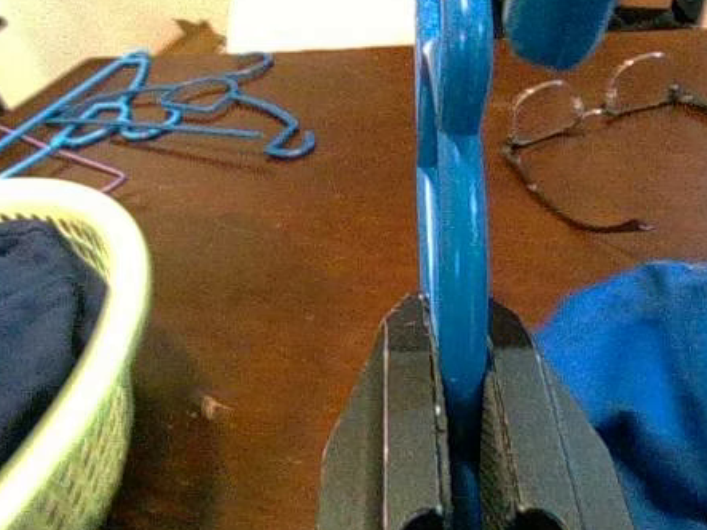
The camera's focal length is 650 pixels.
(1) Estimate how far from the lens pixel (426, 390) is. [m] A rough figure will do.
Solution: 0.08 metres
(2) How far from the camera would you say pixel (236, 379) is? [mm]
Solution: 353 millimetres
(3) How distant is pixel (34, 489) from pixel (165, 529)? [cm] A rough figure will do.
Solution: 10 centimetres
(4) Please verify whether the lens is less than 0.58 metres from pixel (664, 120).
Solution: yes
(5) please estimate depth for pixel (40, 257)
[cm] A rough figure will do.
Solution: 32 centimetres
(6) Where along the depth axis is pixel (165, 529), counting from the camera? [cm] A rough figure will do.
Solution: 30 centimetres
